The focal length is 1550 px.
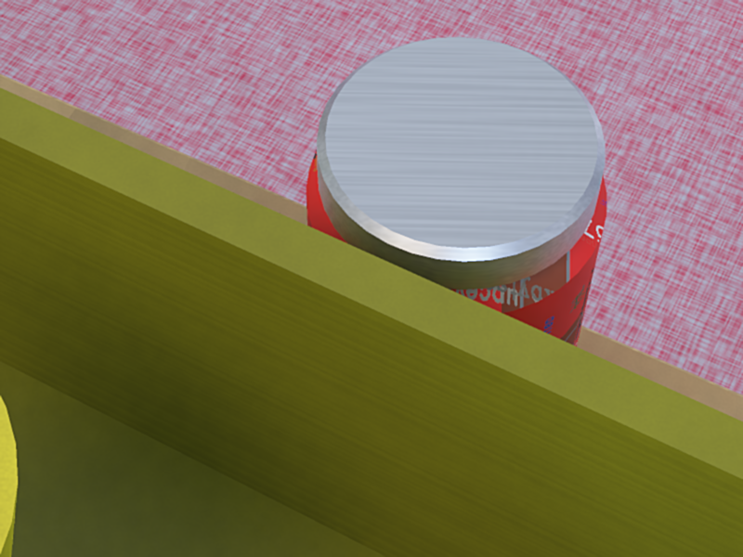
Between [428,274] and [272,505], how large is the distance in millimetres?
112

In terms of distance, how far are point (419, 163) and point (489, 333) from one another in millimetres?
49

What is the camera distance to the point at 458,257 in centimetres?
33.4

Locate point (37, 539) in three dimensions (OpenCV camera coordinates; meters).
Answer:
(-0.090, 0.070, 0.417)

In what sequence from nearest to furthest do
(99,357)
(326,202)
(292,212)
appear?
(326,202)
(99,357)
(292,212)

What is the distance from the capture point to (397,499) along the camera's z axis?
384 mm

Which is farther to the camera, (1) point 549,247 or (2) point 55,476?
(2) point 55,476

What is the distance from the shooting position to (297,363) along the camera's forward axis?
355 mm

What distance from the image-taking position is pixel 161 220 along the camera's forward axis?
336 millimetres

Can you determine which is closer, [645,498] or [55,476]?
[645,498]

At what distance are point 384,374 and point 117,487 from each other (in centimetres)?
11.9

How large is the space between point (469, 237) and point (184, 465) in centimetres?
13.4

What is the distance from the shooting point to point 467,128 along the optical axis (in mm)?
352

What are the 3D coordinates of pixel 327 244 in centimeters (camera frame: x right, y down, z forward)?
(-0.9, -0.7, 32.9)

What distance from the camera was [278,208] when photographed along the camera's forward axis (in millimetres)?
484

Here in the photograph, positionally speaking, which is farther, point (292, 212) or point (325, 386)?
point (292, 212)

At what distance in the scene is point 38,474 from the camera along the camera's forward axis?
1.403 ft

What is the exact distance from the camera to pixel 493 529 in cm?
37.0

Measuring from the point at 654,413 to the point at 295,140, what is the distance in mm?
1303

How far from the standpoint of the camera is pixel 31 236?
375 millimetres

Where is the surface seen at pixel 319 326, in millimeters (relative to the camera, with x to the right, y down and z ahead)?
(-11, 10, 337)

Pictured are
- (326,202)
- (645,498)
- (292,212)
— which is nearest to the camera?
(645,498)

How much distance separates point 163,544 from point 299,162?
3.853 feet
